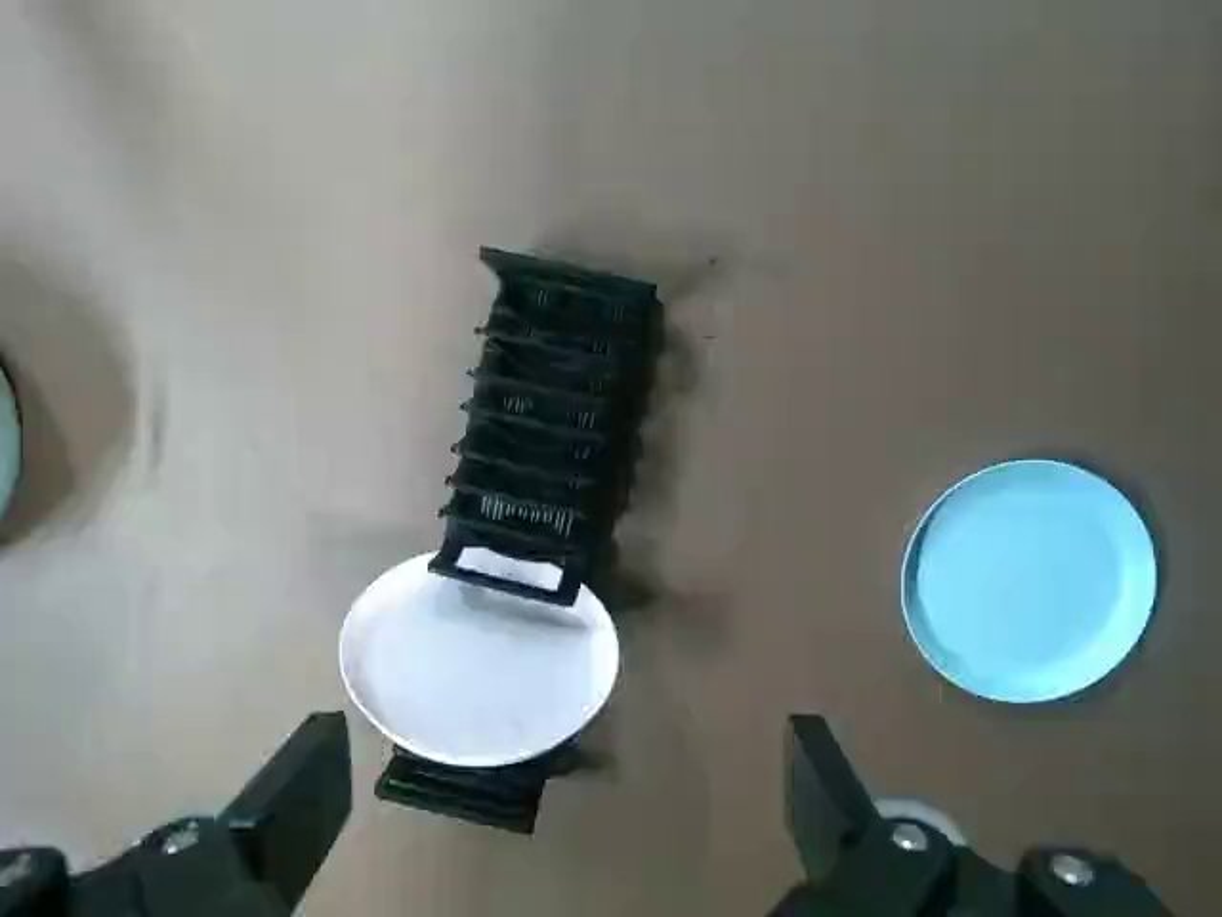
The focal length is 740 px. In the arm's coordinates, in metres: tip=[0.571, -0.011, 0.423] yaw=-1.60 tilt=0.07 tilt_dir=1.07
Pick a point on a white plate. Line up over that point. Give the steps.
White plate: at (478, 677)
Going straight down, the gripper lands at: (637, 486)
Error right in the image ≈ -0.104 m
Error up in the image ≈ -0.118 m
Image right, in the arm's axes = (cos(yaw), sin(yaw)) = (cos(-1.60), sin(-1.60)) = (-0.029, -1.000)
Image up, in the arm's axes = (-sin(yaw), cos(yaw)) = (1.000, -0.029)
Move = error right × image right + error up × image up = -0.104 × (-0.029, -1.000) + (-0.118) × (1.000, -0.029) = (-0.115, 0.107) m
New position = tip + move = (0.571, -0.011) + (-0.115, 0.107) = (0.456, 0.096) m
Distance to move = √((-0.115)² + 0.107²) = 0.157 m
Lined up before the move (within 0.02 m)? 0.157 ≥ 0.02, so no
